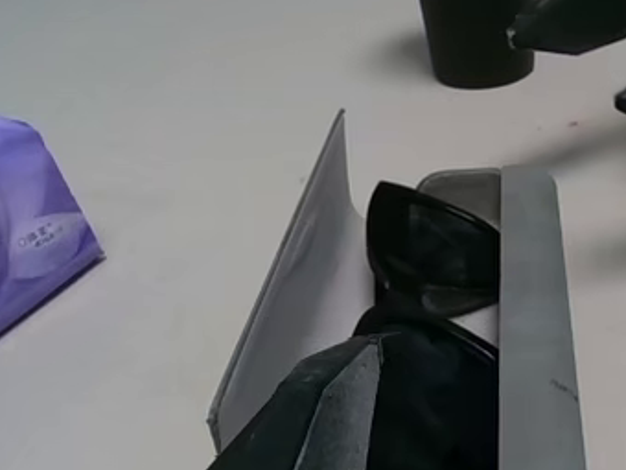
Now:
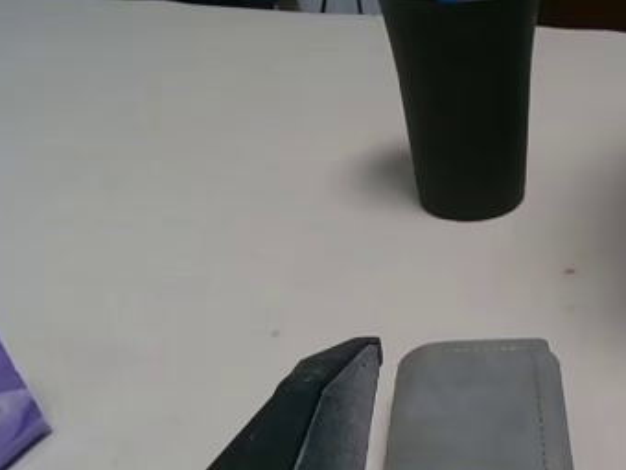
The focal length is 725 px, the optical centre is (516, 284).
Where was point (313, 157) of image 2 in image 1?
[334, 44]
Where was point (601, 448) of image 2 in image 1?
[594, 256]
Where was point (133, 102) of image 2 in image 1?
[163, 7]
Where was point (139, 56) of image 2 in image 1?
out of view
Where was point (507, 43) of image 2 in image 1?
out of view
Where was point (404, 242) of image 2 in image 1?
[419, 108]
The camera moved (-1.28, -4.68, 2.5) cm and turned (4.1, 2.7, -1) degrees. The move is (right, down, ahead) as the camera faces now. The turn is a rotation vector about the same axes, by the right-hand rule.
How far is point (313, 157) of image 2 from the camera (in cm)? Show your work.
Match in image 1: (334, 44)
Lens distortion: small
With the camera's turn undone = (334, 44) rotated by (-4.1, -2.7, 1) degrees = (305, 94)
Disparity in y = 94 - 157 = -63 px
Pixels from centre = 94 - 284 = -190 px
Depth = (focal length * move down - pixels from centre * move ahead) / disparity = (725 * (-4.68) - (-190) * 2.5) / (-63) = (-3393 - (-475)) / (-63) = -2918 / (-63) = 46.3 cm
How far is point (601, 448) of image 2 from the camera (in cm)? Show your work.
Match in image 1: (594, 256)
Lens distortion: small
With the camera's turn undone = (594, 256) rotated by (-4.1, -2.7, 1) degrees = (560, 309)
Disparity in y = 309 - 448 = -139 px
Pixels from centre = 309 - 284 = 25 px
Depth = (focal length * move down - pixels from centre * move ahead) / disparity = (725 * (-4.68) - 25 * 2.5) / (-139) = (-3393 - 62.5) / (-139) = -3455.5 / (-139) = 24.9 cm
